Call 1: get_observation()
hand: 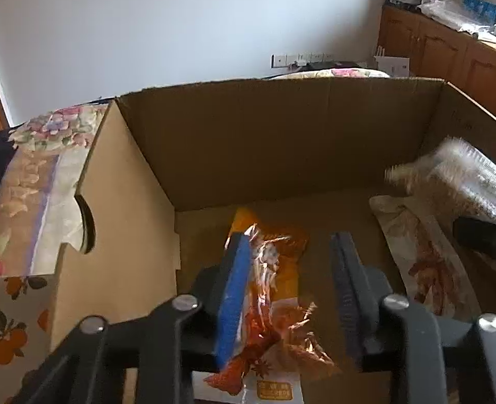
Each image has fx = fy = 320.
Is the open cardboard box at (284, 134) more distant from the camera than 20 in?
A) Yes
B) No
B
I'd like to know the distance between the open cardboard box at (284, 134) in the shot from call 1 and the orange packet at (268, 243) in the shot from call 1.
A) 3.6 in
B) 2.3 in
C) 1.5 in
A
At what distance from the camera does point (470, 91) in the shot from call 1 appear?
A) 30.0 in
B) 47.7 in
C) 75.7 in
B
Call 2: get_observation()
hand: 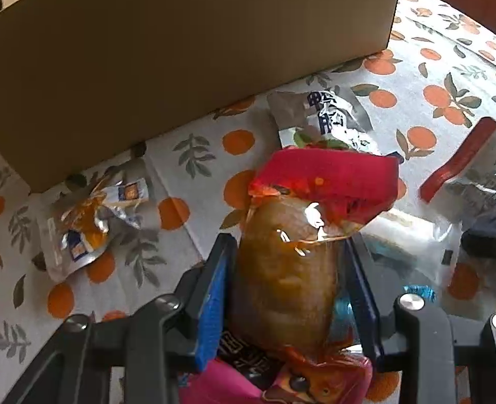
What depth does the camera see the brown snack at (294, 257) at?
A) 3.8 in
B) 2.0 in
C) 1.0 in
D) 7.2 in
A
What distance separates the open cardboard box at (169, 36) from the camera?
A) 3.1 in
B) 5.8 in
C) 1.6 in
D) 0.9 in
B
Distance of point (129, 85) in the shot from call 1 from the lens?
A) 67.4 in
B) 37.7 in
A
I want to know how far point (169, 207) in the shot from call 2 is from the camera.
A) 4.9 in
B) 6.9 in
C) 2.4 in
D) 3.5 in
B
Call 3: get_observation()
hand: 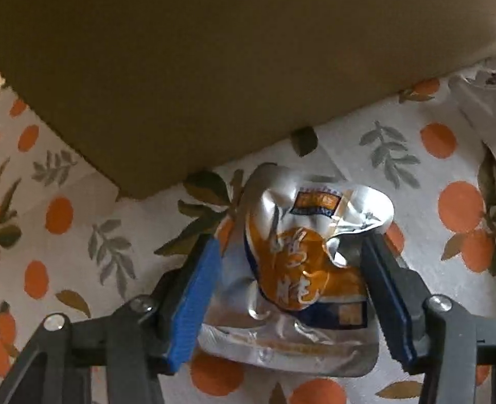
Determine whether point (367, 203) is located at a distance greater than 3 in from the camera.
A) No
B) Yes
B
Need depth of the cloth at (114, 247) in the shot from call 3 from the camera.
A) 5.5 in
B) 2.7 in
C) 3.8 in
A
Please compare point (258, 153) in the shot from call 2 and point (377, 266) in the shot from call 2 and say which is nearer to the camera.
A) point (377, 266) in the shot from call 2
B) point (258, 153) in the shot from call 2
A
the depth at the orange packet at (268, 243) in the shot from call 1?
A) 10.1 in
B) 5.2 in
A
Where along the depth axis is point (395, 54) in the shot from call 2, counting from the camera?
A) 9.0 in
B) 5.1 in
A
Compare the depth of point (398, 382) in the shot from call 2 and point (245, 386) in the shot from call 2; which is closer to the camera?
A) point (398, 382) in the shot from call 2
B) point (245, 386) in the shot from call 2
B
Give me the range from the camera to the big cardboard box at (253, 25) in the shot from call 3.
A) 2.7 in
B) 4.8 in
A
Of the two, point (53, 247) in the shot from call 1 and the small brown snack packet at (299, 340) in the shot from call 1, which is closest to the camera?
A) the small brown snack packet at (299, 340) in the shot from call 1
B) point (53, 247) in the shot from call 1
A
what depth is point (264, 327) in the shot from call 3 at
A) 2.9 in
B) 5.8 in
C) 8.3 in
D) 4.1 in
D
